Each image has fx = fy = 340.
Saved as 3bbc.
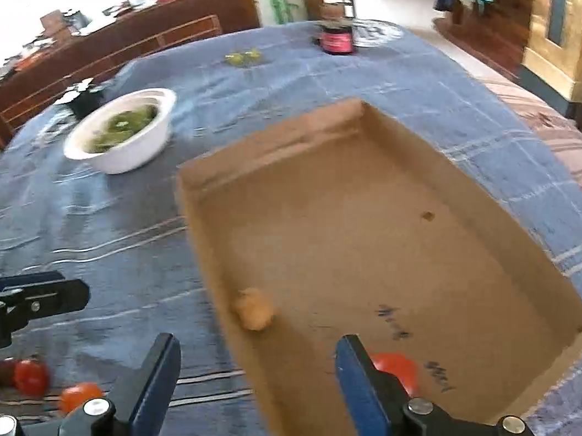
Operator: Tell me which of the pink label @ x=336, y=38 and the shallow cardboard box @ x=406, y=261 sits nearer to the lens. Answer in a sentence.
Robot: It's the shallow cardboard box.
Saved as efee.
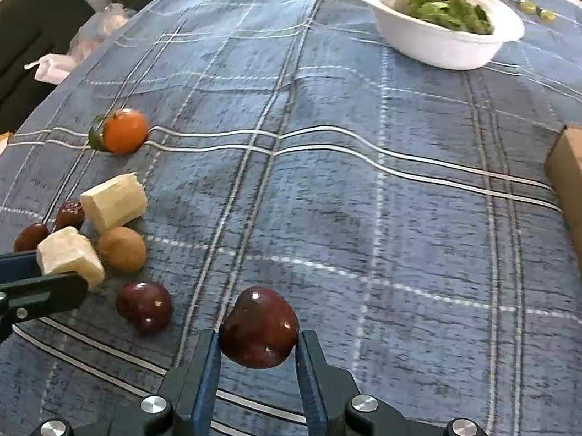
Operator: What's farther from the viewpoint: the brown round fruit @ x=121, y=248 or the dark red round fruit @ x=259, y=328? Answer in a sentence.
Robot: I'd go with the brown round fruit.
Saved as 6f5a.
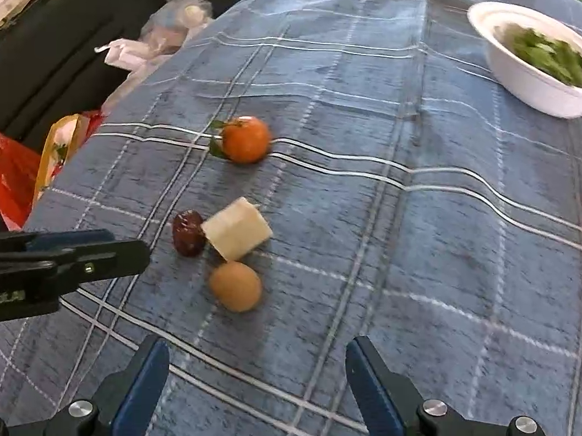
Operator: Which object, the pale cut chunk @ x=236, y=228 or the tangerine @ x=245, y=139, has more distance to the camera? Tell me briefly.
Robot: Looks like the tangerine.
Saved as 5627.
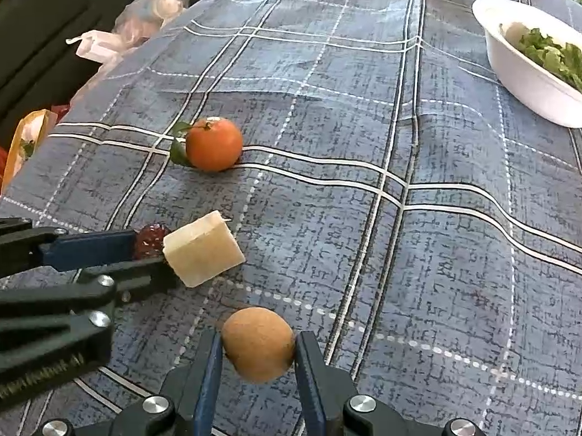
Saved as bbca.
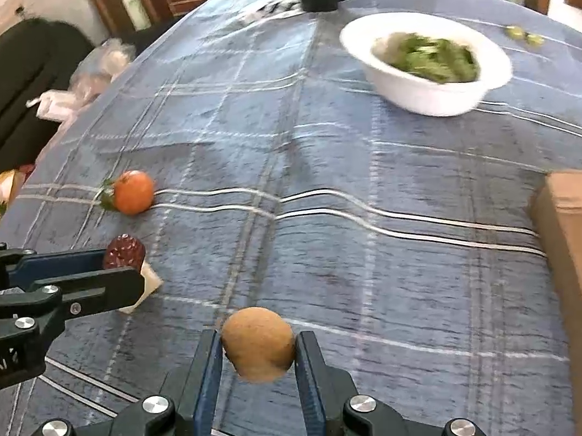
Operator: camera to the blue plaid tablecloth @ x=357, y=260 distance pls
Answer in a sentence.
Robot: I'd say 196 millimeters.
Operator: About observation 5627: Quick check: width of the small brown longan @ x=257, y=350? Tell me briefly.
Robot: About 24 millimeters across.
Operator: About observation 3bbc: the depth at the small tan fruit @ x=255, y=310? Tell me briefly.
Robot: Depth: 216 millimeters.
